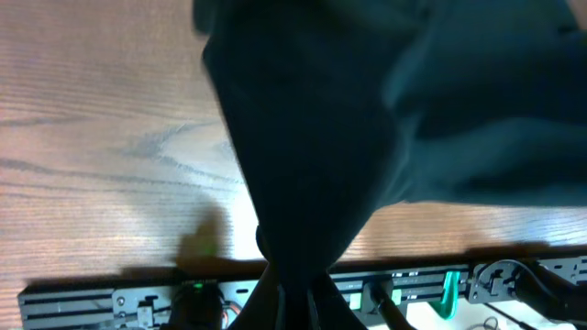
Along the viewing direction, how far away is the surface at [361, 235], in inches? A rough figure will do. about 17 in
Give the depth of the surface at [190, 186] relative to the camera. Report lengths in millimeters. about 376 mm
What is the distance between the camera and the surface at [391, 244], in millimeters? about 446 mm
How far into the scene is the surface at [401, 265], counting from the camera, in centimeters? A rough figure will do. about 45 cm
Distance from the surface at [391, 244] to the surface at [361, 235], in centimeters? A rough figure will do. about 5 cm
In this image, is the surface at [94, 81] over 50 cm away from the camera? no
